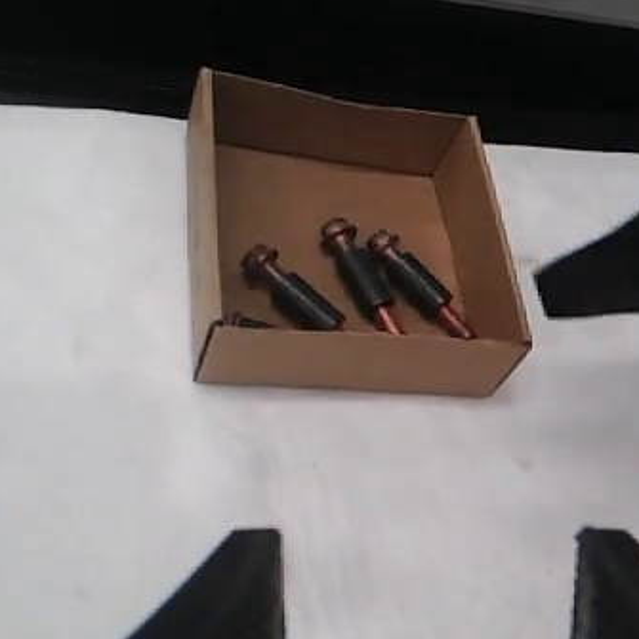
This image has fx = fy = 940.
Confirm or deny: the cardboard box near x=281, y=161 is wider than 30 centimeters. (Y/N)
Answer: N
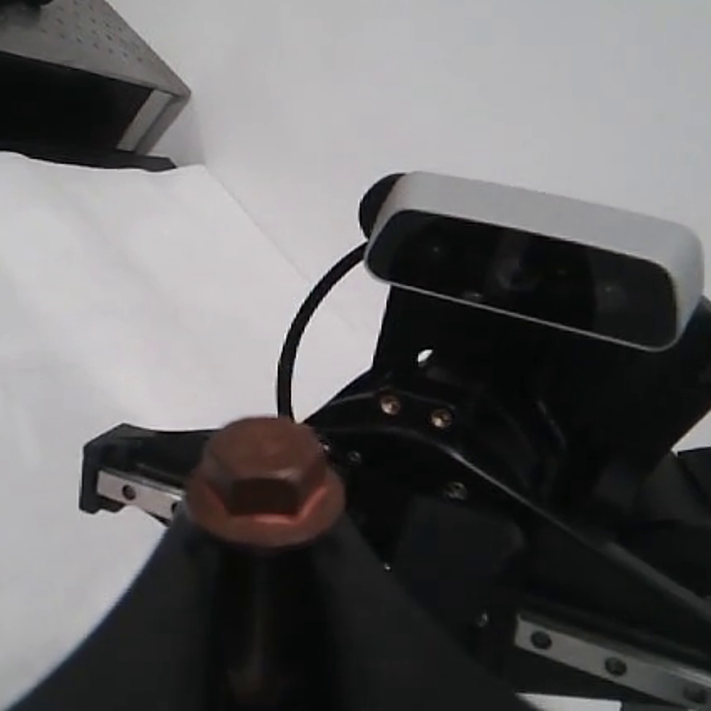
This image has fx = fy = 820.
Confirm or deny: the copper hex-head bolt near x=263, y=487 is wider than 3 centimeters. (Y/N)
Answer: N
